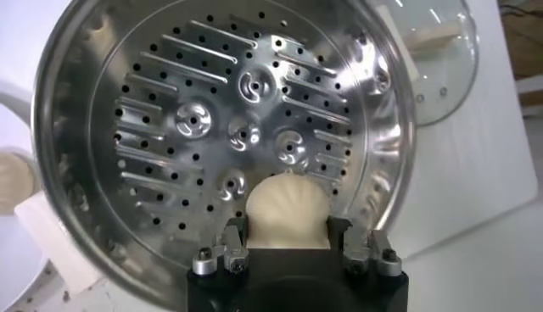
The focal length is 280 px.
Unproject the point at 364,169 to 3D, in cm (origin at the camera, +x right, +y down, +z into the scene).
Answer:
(9.6, 1.3, 29.8)

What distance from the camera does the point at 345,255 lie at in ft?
0.497

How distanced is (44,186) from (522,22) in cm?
205.0

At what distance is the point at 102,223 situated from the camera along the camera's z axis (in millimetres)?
227

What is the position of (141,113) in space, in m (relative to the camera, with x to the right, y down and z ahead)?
(-0.127, -0.042, 0.263)

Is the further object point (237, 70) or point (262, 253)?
point (237, 70)

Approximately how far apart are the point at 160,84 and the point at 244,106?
3.26 inches

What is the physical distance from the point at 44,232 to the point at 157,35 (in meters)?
0.191

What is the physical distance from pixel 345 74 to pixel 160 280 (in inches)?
10.38

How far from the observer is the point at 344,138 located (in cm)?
30.7

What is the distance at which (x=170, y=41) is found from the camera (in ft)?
0.877

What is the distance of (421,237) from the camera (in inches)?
19.87

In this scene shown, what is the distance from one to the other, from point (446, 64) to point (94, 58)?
55.9 centimetres

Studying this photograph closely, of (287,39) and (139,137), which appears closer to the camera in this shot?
(139,137)

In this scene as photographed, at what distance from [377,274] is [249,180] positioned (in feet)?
0.538

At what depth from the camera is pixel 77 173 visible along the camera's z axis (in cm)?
22.4

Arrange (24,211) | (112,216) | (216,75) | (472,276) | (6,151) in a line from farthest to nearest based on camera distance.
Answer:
(472,276)
(6,151)
(216,75)
(112,216)
(24,211)

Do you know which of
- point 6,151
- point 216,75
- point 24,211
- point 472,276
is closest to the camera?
point 24,211

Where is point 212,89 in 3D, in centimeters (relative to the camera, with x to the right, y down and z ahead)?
(-6.2, -6.8, 27.8)

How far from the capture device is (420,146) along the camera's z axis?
0.503 meters

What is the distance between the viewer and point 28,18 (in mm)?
367

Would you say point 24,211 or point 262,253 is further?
point 24,211

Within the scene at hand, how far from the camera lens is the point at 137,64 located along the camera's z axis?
26.0cm
